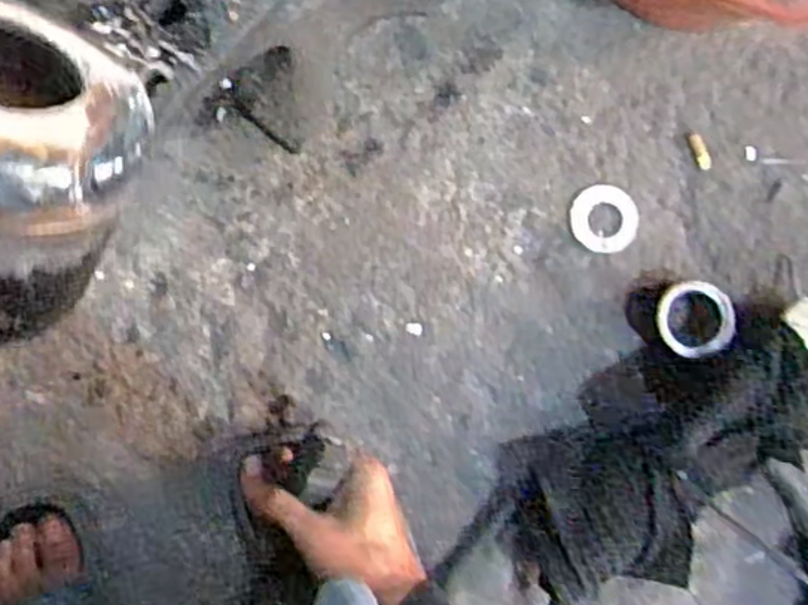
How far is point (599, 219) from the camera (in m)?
0.707
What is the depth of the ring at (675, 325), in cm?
67.3
